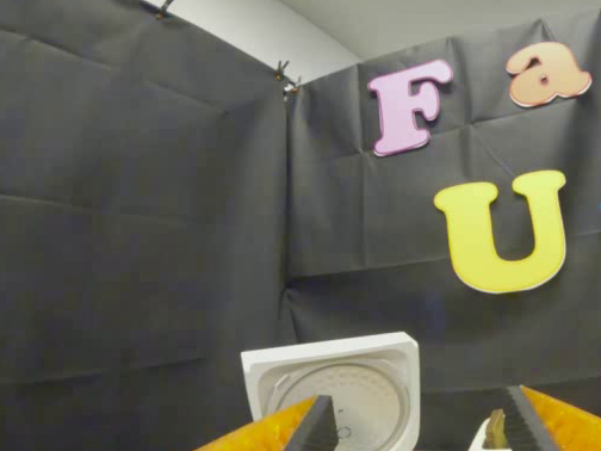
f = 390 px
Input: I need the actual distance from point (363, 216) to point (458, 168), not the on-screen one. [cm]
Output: roughly 33.8 cm
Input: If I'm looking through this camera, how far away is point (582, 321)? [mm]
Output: It's about 673 mm away.
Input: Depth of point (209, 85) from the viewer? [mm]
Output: Its depth is about 1243 mm.
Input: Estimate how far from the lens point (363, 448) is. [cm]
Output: That's 51.1 cm.
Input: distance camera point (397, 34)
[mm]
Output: It's 2775 mm away.
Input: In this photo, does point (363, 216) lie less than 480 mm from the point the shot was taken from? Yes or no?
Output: no
